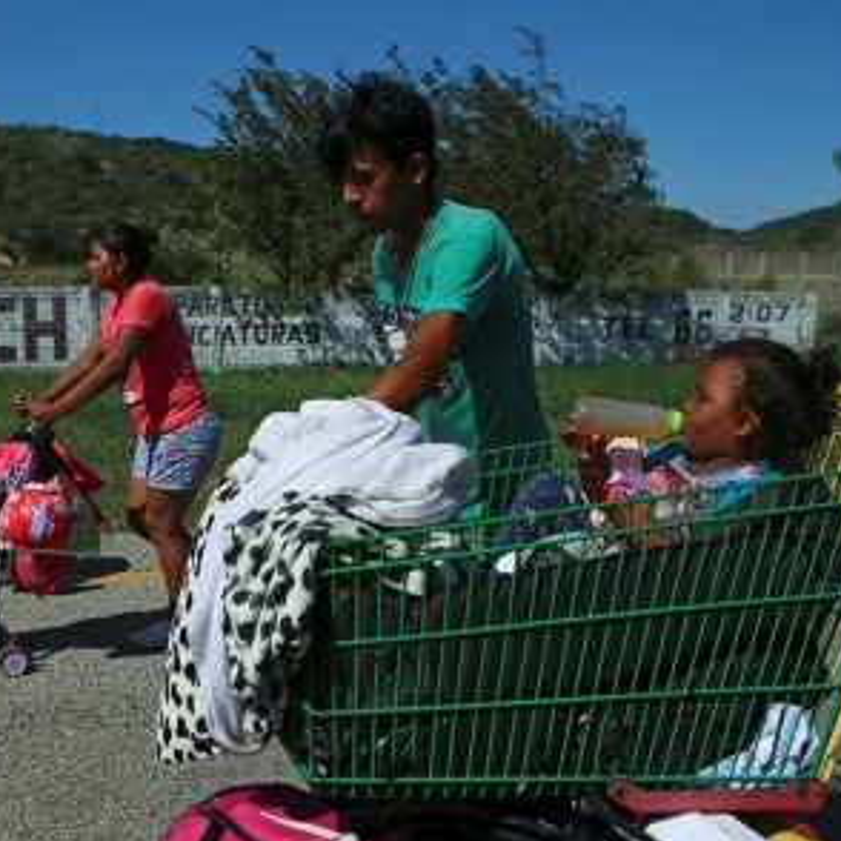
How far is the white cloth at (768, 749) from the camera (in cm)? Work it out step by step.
Opposite edges: (720, 785), (805, 708)
True span ~ 25.3 cm
Span in pixels = sqrt((805 - 720)**2 + (785 - 708)**2) = 115 px
Focal length ~ 1280 px
Distance from the camera = focal length * true span / span in pixels = 1280 * 25.3 / 115 = 281.6 cm
